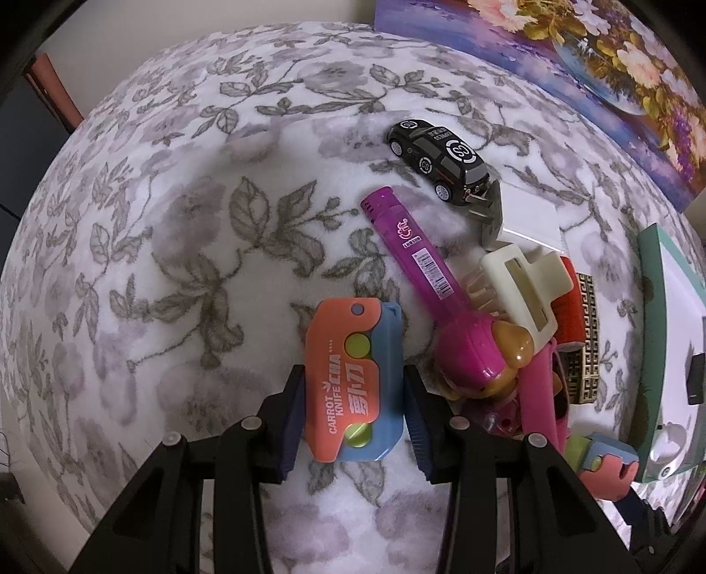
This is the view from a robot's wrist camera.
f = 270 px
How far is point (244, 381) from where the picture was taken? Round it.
12 centimetres
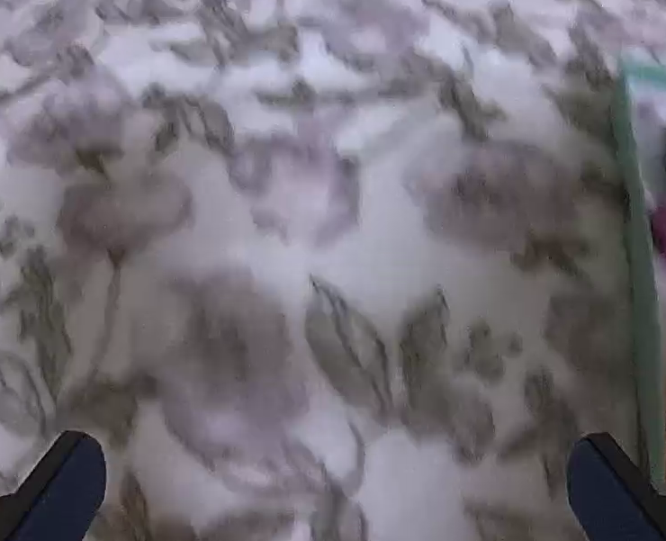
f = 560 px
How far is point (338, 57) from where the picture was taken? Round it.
26 centimetres
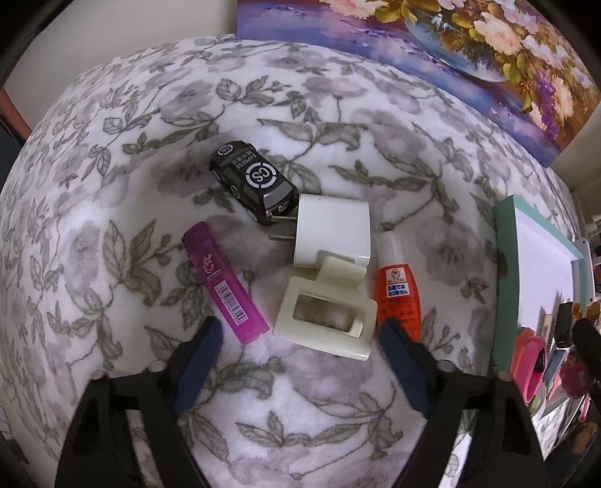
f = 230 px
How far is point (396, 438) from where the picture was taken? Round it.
12 centimetres
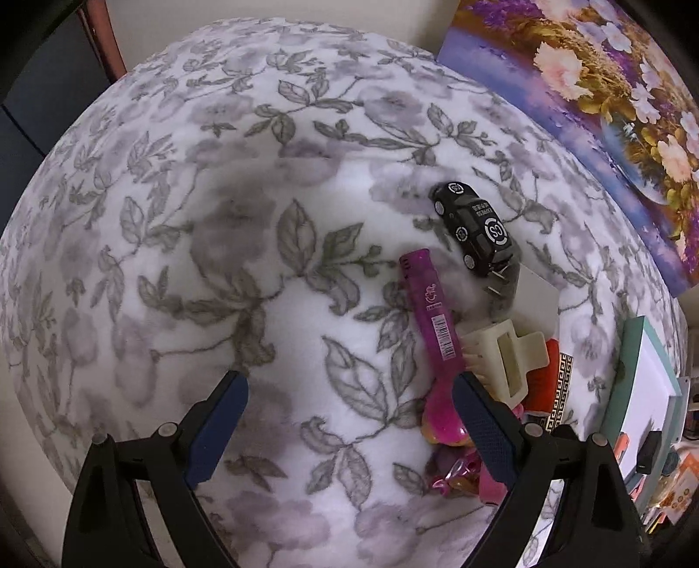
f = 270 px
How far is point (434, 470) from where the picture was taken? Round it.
14 centimetres
